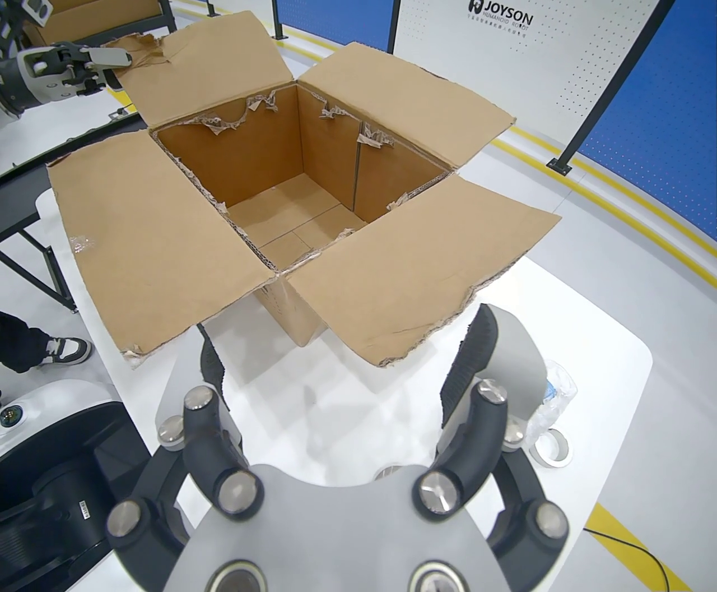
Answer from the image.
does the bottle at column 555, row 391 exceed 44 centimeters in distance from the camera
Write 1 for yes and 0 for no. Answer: 0
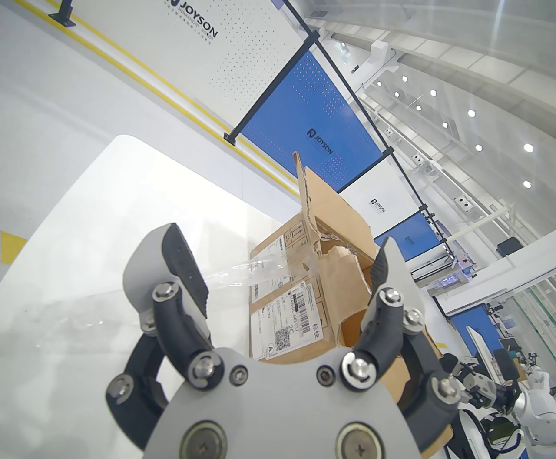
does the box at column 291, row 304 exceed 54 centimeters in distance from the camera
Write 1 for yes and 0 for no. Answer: 0
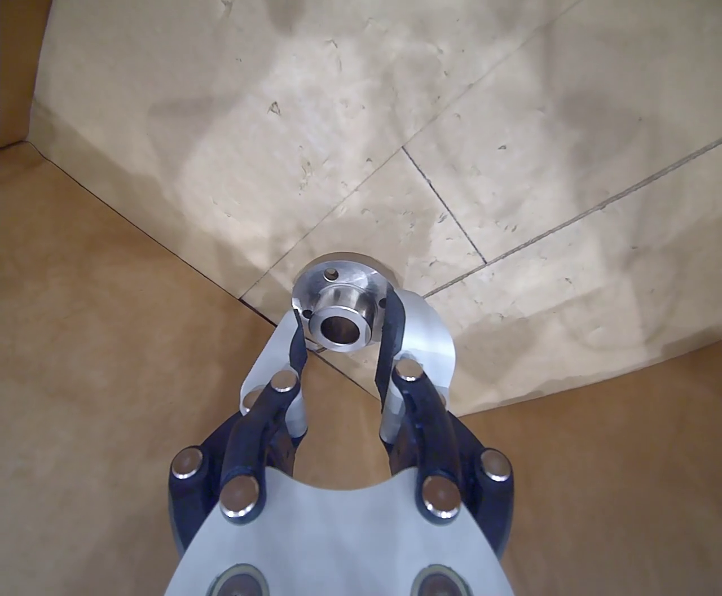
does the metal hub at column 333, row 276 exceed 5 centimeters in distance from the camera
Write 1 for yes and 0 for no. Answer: 1
